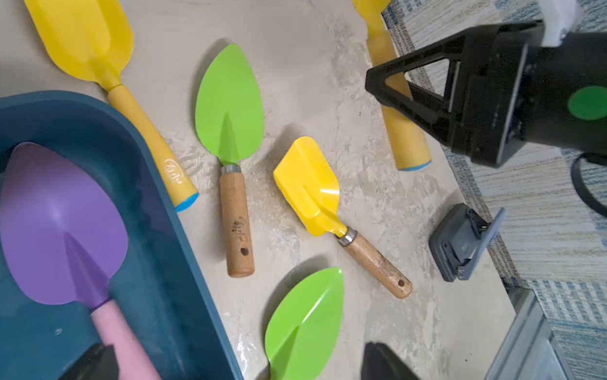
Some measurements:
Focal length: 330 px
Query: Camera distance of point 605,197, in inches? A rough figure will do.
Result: It's roughly 19 in from the lens.
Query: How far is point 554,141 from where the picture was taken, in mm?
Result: Point 554,141 sits about 204 mm away.
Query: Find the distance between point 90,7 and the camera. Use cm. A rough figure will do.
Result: 22 cm.
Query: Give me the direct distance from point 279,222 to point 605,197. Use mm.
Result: Around 436 mm.
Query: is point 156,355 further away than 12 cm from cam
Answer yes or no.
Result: yes
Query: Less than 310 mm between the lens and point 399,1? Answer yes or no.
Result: no
